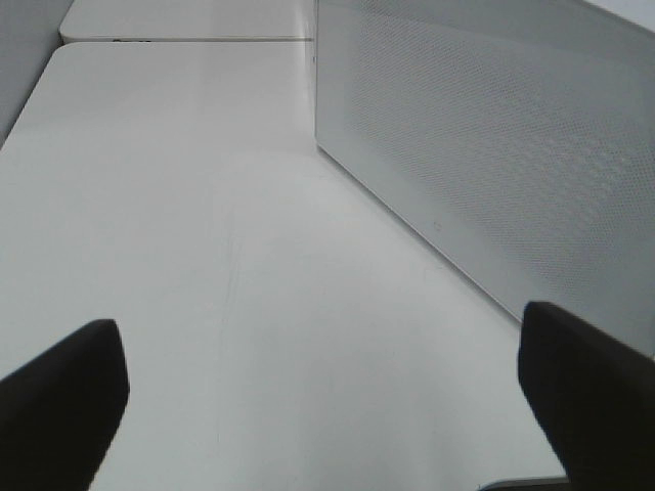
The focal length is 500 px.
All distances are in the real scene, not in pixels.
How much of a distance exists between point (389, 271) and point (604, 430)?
1.142 ft

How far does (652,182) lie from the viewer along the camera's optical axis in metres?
0.260

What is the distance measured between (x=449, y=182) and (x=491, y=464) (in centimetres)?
20.0

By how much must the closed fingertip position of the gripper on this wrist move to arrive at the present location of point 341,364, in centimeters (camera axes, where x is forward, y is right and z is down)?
(26.2, 1.2, 7.5)

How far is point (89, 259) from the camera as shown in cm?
44.3

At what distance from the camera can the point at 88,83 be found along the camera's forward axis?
0.612 meters

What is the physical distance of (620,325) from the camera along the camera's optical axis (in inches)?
12.46

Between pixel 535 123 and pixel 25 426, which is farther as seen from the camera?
pixel 535 123

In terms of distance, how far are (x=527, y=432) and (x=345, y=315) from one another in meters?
0.153

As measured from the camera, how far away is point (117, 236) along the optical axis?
46.0 cm

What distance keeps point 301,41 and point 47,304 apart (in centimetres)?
45.4

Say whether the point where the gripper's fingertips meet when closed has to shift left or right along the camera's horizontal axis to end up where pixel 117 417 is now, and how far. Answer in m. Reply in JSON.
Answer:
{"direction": "left", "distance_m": 0.047}

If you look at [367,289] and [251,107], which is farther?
[251,107]

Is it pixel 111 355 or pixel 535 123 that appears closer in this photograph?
pixel 111 355

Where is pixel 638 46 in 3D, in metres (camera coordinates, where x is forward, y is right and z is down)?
(0.236, 0.145, -0.082)

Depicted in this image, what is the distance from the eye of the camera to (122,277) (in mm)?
431

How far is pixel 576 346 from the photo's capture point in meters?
0.098

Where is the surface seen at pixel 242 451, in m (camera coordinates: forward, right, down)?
(0.341, -0.056, 0.153)

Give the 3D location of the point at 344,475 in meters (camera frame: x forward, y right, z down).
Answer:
(0.334, 0.012, 0.165)

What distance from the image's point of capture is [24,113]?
22.53 inches

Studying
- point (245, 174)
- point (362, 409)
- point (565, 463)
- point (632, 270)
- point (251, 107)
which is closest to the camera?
point (565, 463)

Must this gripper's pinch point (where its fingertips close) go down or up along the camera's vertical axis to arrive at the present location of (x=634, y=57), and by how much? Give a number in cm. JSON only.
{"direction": "up", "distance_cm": 11.0}

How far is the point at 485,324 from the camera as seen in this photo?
40.7cm

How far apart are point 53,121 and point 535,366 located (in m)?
0.588

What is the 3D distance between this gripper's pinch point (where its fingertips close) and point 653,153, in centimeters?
22.0

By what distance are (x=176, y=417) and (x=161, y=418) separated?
0.035ft

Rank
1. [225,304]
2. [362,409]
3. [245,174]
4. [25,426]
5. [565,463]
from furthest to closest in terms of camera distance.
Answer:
[245,174] > [225,304] > [362,409] > [565,463] > [25,426]
